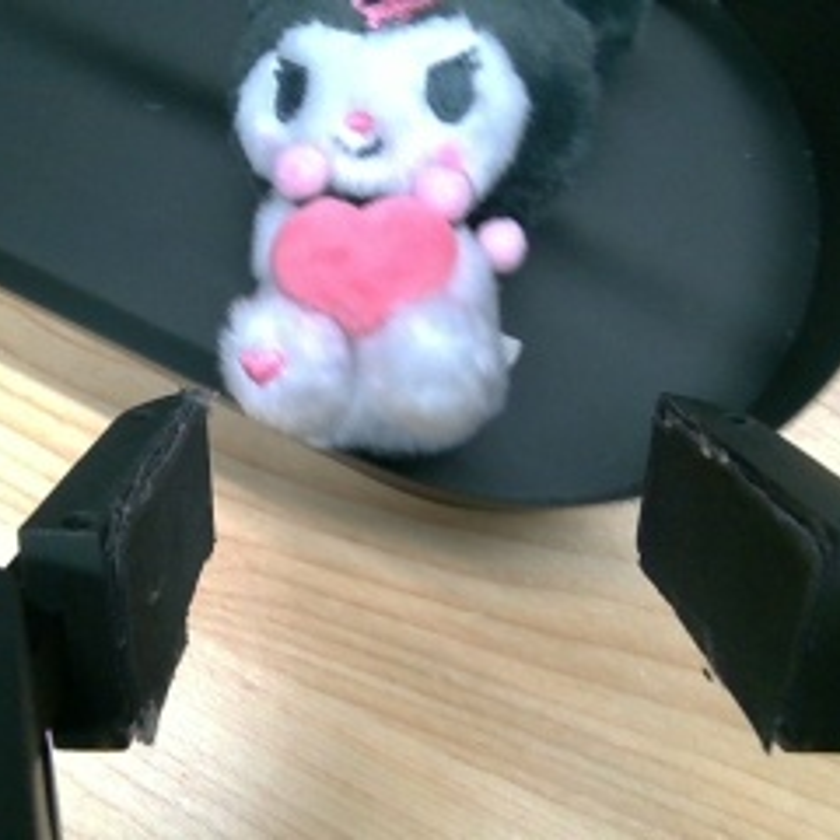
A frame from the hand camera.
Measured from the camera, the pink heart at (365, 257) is 136 millimetres away.
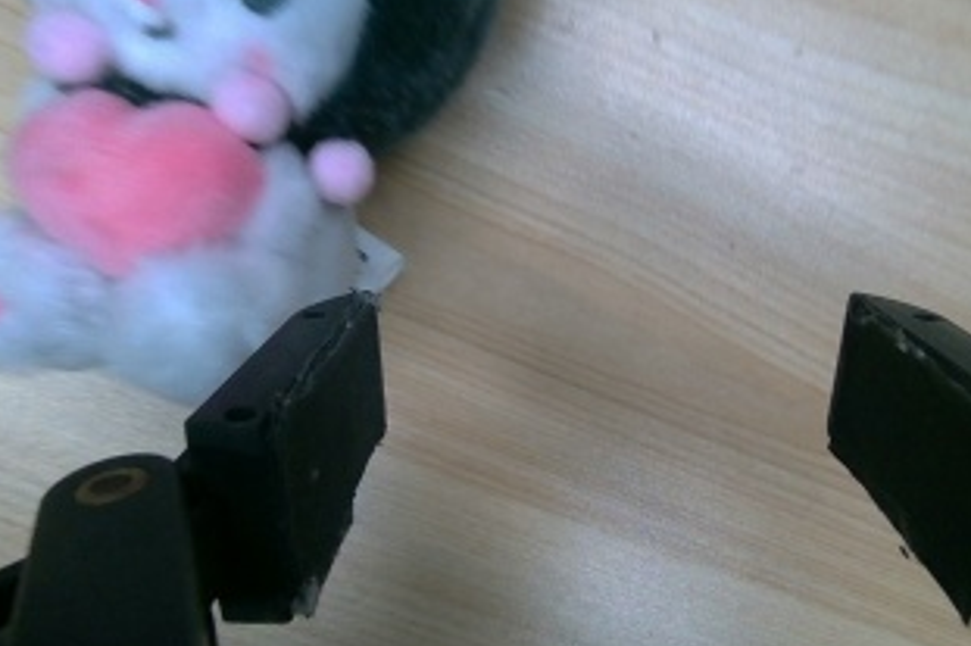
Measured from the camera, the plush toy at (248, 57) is 92 millimetres away.
